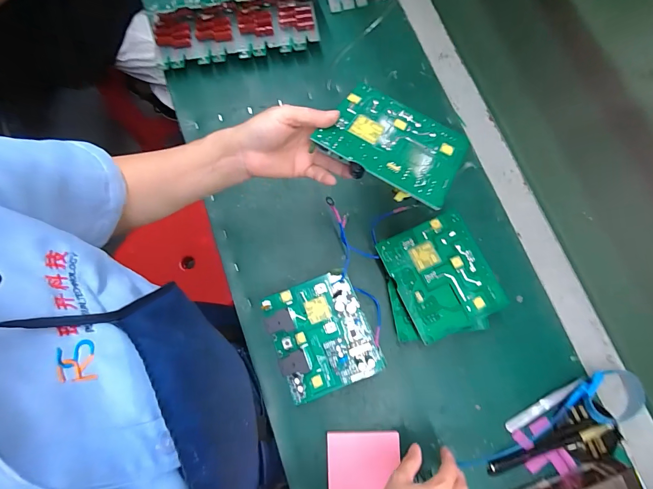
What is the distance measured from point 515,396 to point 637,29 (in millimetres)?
673

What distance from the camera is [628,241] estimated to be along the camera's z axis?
47.8 cm

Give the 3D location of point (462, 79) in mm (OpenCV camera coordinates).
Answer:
(211, -255, 523)

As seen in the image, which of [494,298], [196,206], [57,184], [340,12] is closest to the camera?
[57,184]

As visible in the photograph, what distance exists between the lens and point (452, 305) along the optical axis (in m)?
0.404

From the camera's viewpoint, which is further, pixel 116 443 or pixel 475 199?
pixel 475 199

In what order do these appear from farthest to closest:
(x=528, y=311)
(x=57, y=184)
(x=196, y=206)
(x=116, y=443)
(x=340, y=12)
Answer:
1. (x=196, y=206)
2. (x=340, y=12)
3. (x=528, y=311)
4. (x=57, y=184)
5. (x=116, y=443)

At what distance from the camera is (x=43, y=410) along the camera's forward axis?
0.164 metres

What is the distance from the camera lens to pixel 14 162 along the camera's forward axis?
22.3 centimetres

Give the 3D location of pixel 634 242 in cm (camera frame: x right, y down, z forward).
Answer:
(43.4, -0.2, 47.6)

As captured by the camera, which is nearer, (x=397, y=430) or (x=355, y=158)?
(x=355, y=158)

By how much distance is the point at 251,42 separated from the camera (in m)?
0.498

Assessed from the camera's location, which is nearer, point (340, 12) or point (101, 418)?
point (101, 418)

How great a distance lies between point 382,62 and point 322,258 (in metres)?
0.320

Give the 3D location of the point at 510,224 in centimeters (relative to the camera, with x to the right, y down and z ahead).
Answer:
(25.7, -2.9, 47.2)

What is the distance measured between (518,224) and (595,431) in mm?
262

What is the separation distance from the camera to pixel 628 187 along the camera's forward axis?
1.527 ft

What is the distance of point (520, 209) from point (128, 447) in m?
0.503

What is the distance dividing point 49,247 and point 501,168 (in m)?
0.515

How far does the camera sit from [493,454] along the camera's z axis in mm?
406

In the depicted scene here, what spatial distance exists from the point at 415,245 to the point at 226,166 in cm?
23.9

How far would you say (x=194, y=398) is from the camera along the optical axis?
8.48 inches

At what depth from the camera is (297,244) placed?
1.546 ft
